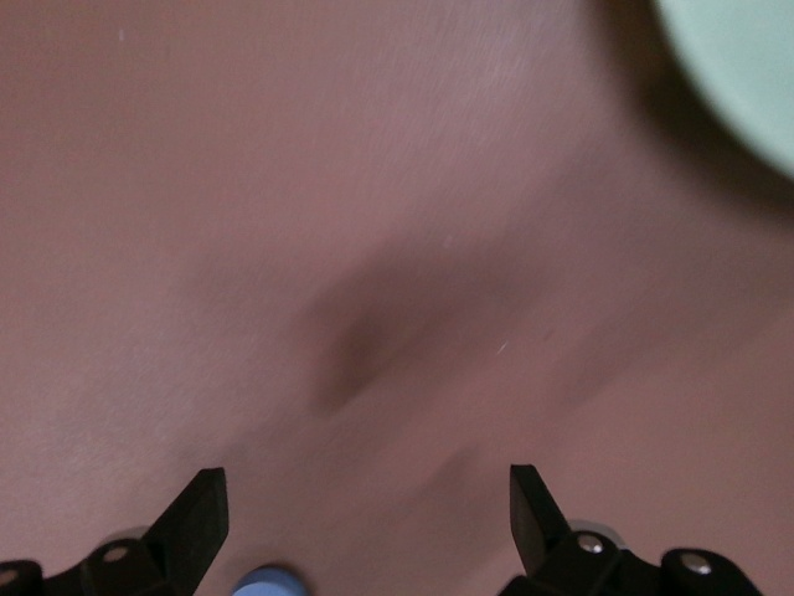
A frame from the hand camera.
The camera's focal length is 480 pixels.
Give the distance from the end effector fingertips to the pale green plate at pixel 732,44. No need to be exact. Spell it out.
=> Nineteen centimetres
